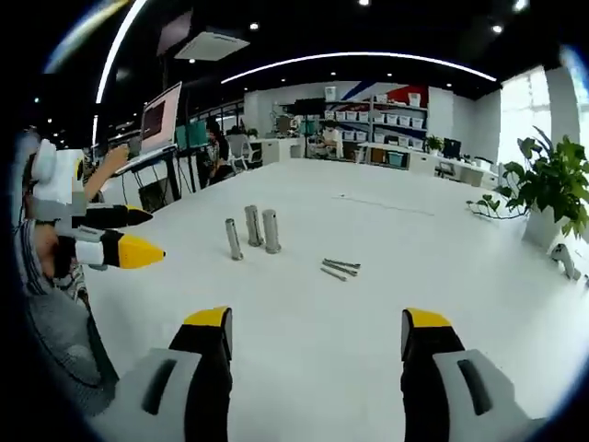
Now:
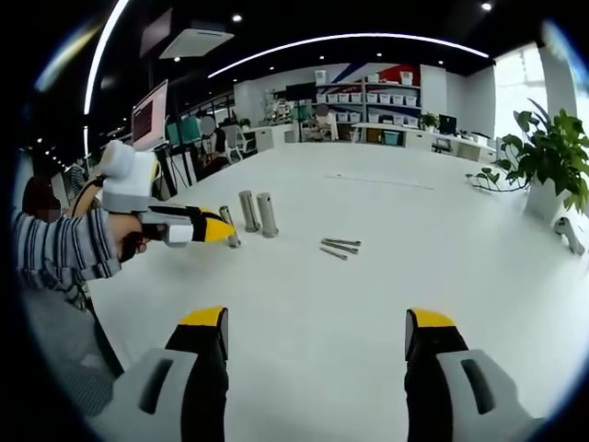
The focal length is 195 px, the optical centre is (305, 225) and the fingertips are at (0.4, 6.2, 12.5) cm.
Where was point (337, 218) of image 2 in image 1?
[338, 240]
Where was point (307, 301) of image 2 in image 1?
[307, 318]
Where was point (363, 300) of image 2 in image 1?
[360, 320]
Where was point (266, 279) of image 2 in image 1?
[267, 293]
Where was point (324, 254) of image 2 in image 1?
[324, 274]
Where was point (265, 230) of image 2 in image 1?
[268, 246]
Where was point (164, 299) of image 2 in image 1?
[165, 305]
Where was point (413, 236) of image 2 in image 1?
[412, 260]
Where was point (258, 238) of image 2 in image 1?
[260, 253]
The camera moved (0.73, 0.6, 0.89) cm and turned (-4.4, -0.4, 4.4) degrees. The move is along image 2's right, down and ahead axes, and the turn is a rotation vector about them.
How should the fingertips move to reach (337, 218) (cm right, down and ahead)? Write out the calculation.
In image 1: (338, 240)
Lens distortion: small
With the camera's turn undone = (338, 240) rotated by (4.4, 0.4, -4.4) degrees = (340, 222)
Parallax in y = 222 - 218 = 4 px, too small to triangulate
Depth ≈ 32.0 cm
Right of the camera = (x - centre x) * depth / focal length = (337 - 305) * 32.0 / 195 = 5.3 cm
Down from the camera = (y - centre y) * depth / focal length = (218 - 225) * 32.0 / 195 = -1.1 cm
From the fingertips = (right, down, depth) - fingertips = (5.3, -1.1, 32.0) - (0.4, 6.2, 12.5) = (4.9, -7.3, 19.5) cm
Between the fingers? no
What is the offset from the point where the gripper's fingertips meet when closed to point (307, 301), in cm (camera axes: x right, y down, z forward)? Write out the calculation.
In image 1: (307, 318)
Lens distortion: small
With the camera's turn undone = (307, 318) rotated by (4.4, 0.4, -4.4) degrees = (315, 300)
Parallax in x = 315 - 307 = 8 px, too small to triangulate
Depth ≈ 18.6 cm
Right of the camera ≈ 0.2 cm
Down from the camera ≈ 7.7 cm
From the fingertips = (right, down, depth) - fingertips = (0.2, 7.7, 18.6) - (0.4, 6.2, 12.5) = (-0.2, 1.5, 6.1) cm
Between the fingers? no
